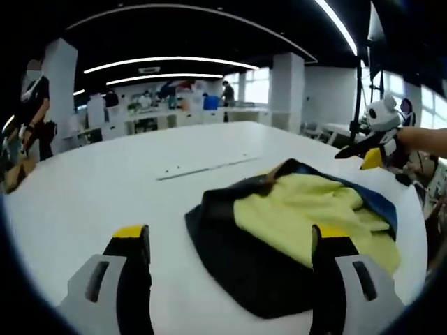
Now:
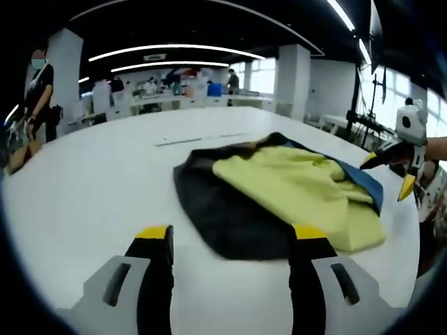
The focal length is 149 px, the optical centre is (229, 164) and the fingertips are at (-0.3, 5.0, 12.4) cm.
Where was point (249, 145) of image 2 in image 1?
[267, 179]
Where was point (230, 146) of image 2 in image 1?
[247, 184]
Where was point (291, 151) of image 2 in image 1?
[309, 180]
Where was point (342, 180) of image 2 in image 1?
[359, 208]
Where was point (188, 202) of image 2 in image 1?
[209, 259]
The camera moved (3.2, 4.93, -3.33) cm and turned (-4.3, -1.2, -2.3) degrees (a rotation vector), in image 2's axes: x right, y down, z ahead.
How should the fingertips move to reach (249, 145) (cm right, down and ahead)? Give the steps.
In image 1: (267, 179)
Lens distortion: small
With the camera's turn undone = (267, 179) rotated by (4.3, 1.2, 2.3) degrees = (270, 169)
Parallax in y = 169 - 145 = 24 px
Pixels from centre = 169 - 164 = 5 px
Depth = (focal length * move down - pixels from centre * move ahead) / parallax = (149 * 4.93 - 5 * (-3.33)) / 24 = (734.57 - (-16.65)) / 24 = 751.22 / 24 = 31.3 cm
Right of the camera = (x - centre x) * depth / focal length = (249 - 229) * 31.3 / 149 = 4.2 cm
Down from the camera = (y - centre y) * depth / focal length = (145 - 164) * 31.3 / 149 = -4.0 cm
From the fingertips = (right, down, depth) - fingertips = (4.2, -4.0, 31.3) - (-0.3, 5.0, 12.4) = (4.5, -9.0, 18.9) cm
Between the fingers? no
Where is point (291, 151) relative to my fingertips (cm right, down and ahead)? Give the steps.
In image 1: (309, 180)
Lens distortion: too large to triangulate
Depth by eye ≈ 32.0 cm
Right of the camera ≈ 14.2 cm
Down from the camera ≈ -2.9 cm
From the fingertips = (right, down, depth) - fingertips = (14.2, -2.9, 32.0) - (-0.3, 5.0, 12.4) = (14.5, -7.9, 19.6) cm
Between the fingers? no
